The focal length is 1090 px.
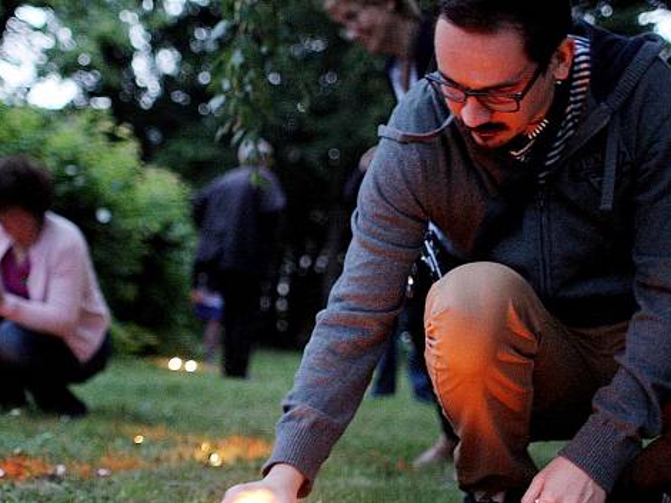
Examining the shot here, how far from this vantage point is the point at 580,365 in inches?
110

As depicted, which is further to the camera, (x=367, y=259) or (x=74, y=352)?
(x=74, y=352)

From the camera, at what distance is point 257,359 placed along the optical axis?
14.8 m

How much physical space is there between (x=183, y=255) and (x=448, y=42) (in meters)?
10.0

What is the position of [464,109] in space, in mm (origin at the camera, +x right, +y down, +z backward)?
(286, -316, -2437)

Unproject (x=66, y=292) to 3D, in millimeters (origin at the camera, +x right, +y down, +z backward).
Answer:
(-1288, 196, -5135)

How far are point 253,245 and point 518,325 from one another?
709cm

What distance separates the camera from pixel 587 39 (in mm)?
2681

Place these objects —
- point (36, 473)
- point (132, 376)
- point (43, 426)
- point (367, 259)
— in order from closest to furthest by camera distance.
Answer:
point (367, 259), point (36, 473), point (43, 426), point (132, 376)

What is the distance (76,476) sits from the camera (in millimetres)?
3681

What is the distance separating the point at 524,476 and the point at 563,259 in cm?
54

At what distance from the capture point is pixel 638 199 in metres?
2.58

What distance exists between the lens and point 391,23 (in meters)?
4.74

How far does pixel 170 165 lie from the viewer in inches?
881

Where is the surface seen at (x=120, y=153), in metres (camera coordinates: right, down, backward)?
(-2.20, -1.00, -11.02)

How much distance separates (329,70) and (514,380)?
685 inches

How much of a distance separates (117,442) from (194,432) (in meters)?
0.73

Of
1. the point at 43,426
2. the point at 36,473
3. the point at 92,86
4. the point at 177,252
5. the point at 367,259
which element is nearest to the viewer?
the point at 367,259

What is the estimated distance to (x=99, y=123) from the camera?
37.4 ft

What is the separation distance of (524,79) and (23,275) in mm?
3533

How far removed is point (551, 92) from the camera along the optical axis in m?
2.54

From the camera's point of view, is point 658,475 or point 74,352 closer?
point 658,475
